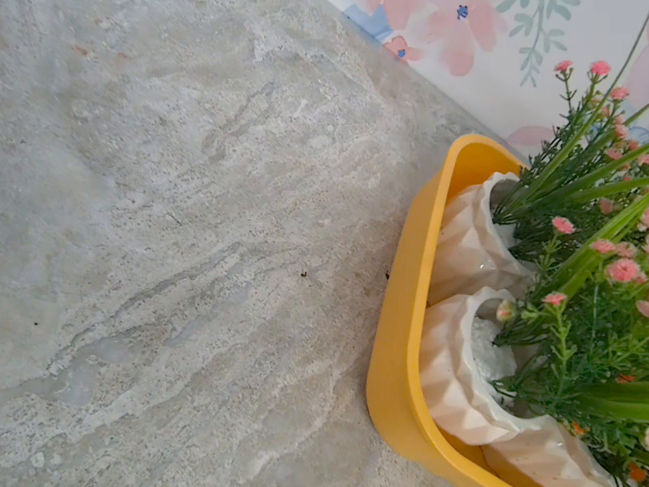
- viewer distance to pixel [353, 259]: 35.1 cm
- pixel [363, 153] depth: 40.2 cm
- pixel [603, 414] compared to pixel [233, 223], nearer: Pixel [603, 414]
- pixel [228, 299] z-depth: 28.6 cm
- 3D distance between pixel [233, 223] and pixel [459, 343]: 16.1 cm
